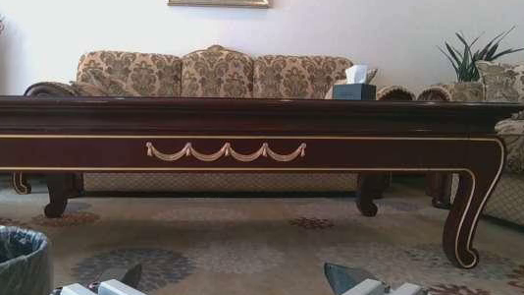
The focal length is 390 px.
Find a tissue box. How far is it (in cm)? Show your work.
Position in the image: (342, 90)
Edges: (333, 91), (375, 91)
Apparent size = 375 - 333 = 42 px
Real size ~ 15.2 cm
Distance from the camera = focal length * real size / apparent size = 390 * 15.2 / 42 = 141.1 cm
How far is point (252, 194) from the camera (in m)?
2.319
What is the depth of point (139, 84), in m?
2.737
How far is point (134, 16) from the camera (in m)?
2.985
